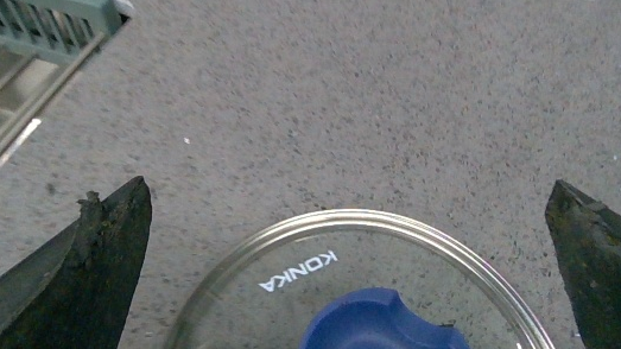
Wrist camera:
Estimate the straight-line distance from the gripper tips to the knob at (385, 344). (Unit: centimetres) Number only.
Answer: 7.4
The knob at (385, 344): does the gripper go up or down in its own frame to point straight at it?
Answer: down
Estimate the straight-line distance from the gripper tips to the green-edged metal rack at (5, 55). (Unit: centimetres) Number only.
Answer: 39.5
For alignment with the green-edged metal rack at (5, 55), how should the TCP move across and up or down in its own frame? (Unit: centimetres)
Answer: left by 25.7 / down by 9.1
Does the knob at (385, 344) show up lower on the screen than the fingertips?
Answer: yes
